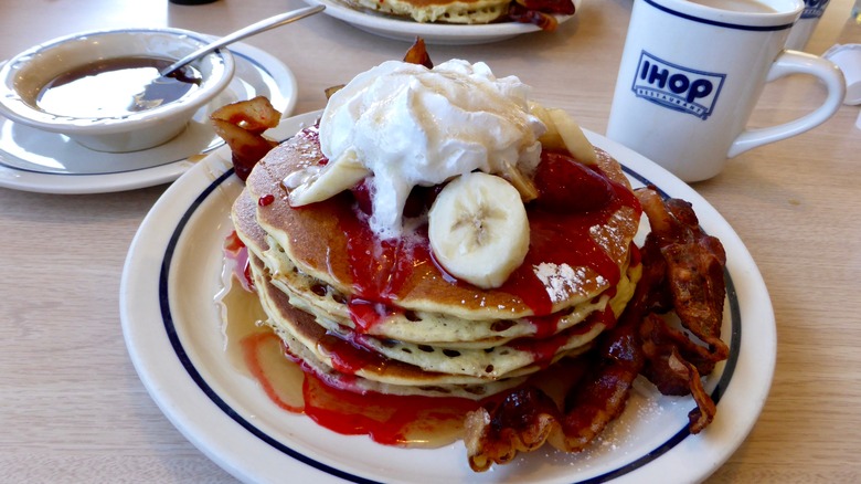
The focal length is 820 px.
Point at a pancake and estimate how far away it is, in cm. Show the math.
Location: (421, 294)
Endpoints: (252, 271), (616, 314)
Size in the image = √((616 - 252)² + (314 - 271)²) = 367 px
Physical size ≈ 11.5 cm
Depth = focal length × physical size / size in the image = 820 × 11.5 / 367 = 25.7 cm
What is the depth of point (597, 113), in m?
0.429
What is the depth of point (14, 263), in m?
0.299
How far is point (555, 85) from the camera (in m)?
0.457
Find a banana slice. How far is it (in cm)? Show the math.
Location: (479, 229)
Endpoints: (469, 174), (489, 287)
Size in the image = √((489 - 469)² + (287 - 174)²) = 115 px
Physical size ≈ 3.4 cm
Depth = focal length × physical size / size in the image = 820 × 3.4 / 115 = 24.2 cm
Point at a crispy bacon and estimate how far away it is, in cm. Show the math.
Location: (627, 348)
Endpoints: (475, 470), (724, 253)
Size in the image = √((724 - 475)² + (470 - 253)²) = 330 px
Physical size ≈ 10.3 cm
Depth = focal length × physical size / size in the image = 820 × 10.3 / 330 = 25.6 cm
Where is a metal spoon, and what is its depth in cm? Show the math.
Location: (177, 76)
Endpoints: (128, 107), (322, 6)
Size in the image = √((322 - 128)² + (107 - 6)²) = 219 px
Physical size ≈ 10.3 cm
Depth = focal length × physical size / size in the image = 820 × 10.3 / 219 = 38.6 cm
